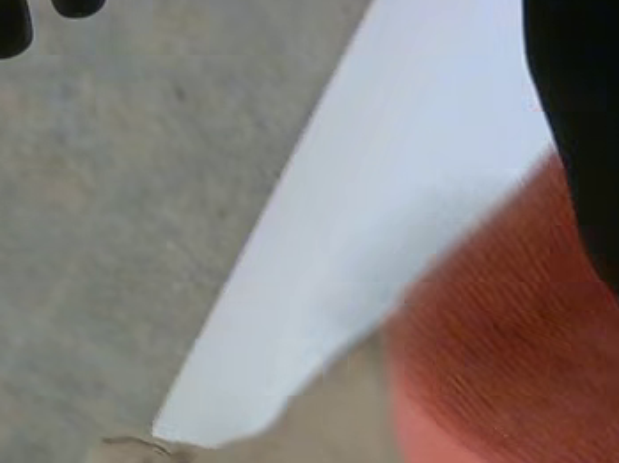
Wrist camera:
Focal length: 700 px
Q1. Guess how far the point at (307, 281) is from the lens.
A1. Around 16.5 in

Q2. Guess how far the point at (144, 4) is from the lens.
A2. Around 20.0 in

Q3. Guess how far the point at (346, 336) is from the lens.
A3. Around 13.6 in

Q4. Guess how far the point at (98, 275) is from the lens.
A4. Around 21.1 in

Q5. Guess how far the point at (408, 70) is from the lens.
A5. Around 17.1 in

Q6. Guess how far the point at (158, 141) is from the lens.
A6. Around 20.9 in

